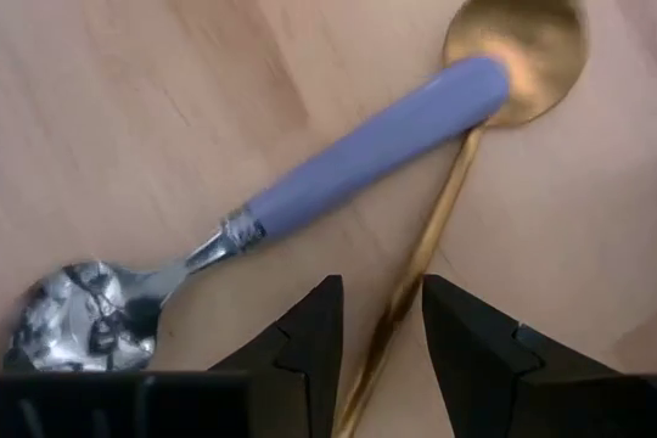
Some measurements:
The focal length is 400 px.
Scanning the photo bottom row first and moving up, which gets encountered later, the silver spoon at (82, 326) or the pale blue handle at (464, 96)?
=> the pale blue handle
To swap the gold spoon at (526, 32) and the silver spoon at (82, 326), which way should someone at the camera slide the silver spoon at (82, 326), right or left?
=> right
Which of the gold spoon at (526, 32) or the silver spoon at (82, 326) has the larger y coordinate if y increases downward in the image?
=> the silver spoon
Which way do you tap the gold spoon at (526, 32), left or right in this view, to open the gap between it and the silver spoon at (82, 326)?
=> right
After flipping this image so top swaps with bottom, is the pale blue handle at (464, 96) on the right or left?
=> right
